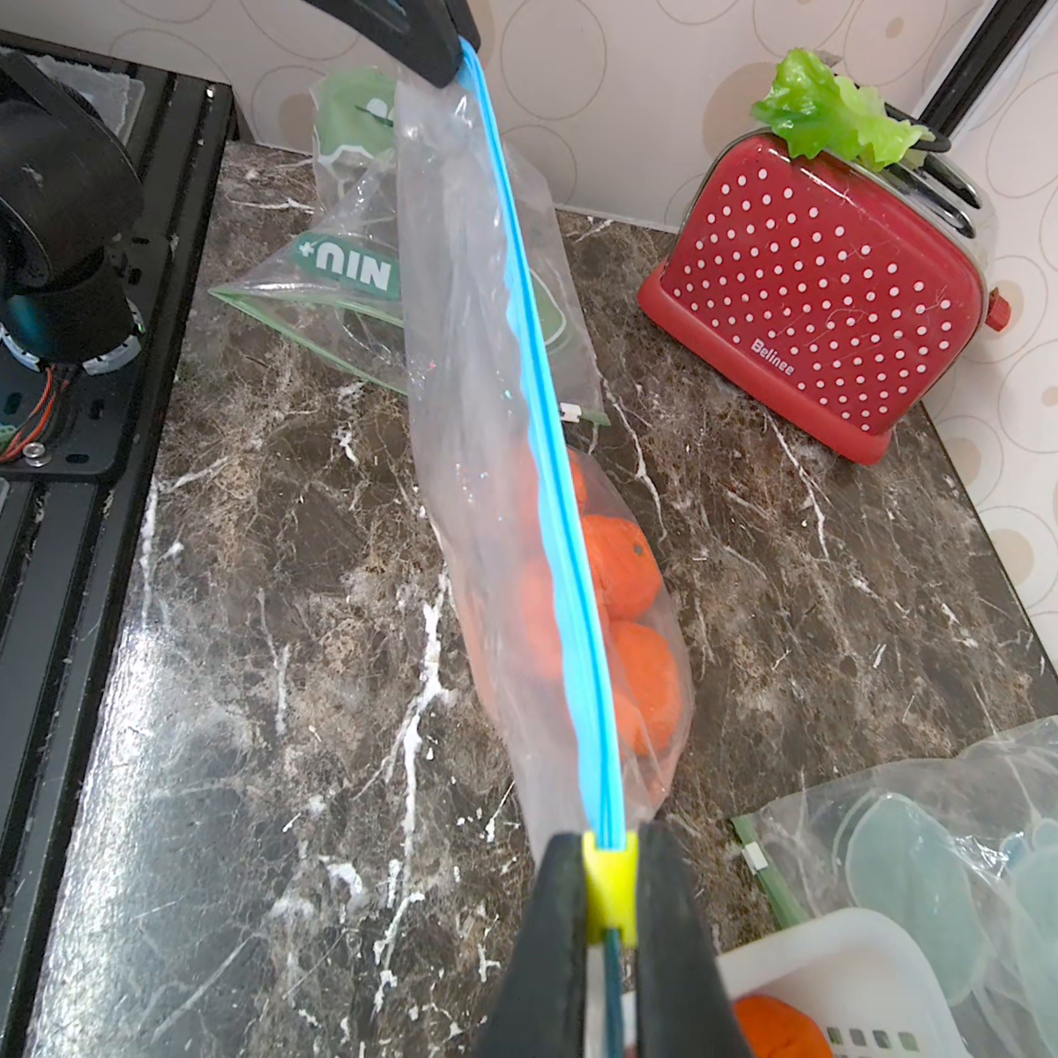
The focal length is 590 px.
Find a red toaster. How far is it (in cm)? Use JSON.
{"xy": [815, 288], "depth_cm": 48.1}
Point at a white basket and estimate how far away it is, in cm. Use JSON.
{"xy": [845, 964], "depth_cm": 26.9}
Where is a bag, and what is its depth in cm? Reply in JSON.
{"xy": [562, 604], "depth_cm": 10.7}
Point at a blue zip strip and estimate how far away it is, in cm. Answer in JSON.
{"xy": [556, 497], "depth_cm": 11.5}
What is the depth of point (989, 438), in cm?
64.3
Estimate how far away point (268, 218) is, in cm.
49.3
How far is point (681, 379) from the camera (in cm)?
56.4
